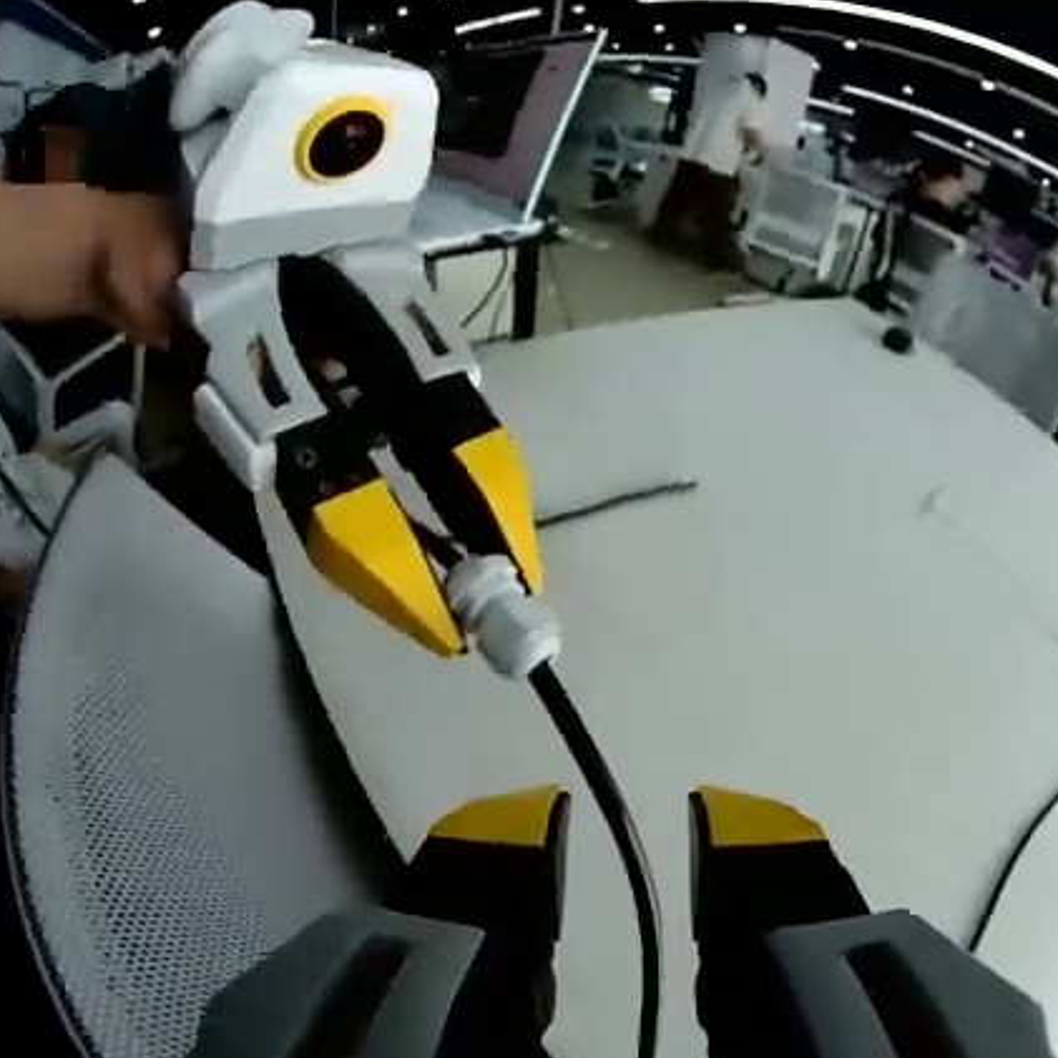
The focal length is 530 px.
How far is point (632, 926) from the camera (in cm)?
21.6
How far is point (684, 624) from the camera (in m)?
0.358
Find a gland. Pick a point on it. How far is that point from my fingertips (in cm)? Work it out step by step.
Where the fingertips would meet: pixel (626, 776), depth ≈ 12.5 cm
Gland: pixel (501, 621), depth ≈ 12.6 cm
Forward = object depth - fingertip depth = 12.6 - 12.5 = 0.1 cm
Right of the fingertips ≈ -3.0 cm
Down from the fingertips ≈ -4.0 cm
Straight-line distance = sqrt(forward^2 + right^2 + down^2) = sqrt(0.1^2 + (-3.0)^2 + (-4.0)^2) = 5.0 cm
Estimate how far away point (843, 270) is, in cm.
298.7
